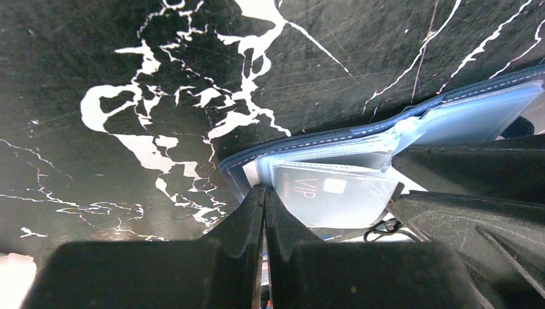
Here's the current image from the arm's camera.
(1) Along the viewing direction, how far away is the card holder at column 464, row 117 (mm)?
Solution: Somewhere near 129 millimetres.
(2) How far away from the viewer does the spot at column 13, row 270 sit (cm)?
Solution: 14.0 centimetres, roughly.
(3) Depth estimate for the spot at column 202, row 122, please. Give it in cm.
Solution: About 9.3 centimetres.
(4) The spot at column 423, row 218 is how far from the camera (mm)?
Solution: Maybe 126 millimetres.
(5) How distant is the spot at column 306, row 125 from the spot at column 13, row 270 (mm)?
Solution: Best guess: 163 millimetres.
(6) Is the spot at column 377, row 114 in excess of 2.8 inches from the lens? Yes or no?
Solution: yes
